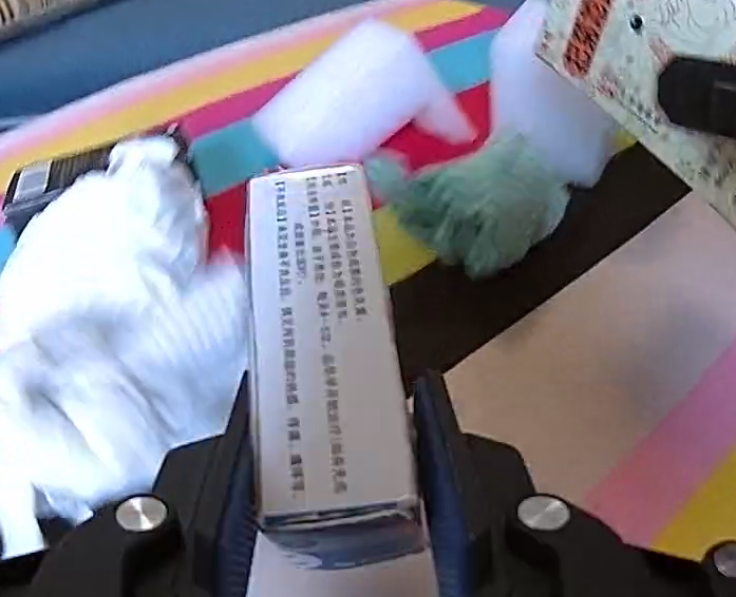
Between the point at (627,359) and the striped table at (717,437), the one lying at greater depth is the point at (627,359).
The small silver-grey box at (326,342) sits 10.8 cm from the camera.
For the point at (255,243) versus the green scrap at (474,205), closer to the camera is the point at (255,243).
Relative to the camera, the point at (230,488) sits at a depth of 8.7 cm.
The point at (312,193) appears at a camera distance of 12.7 cm.
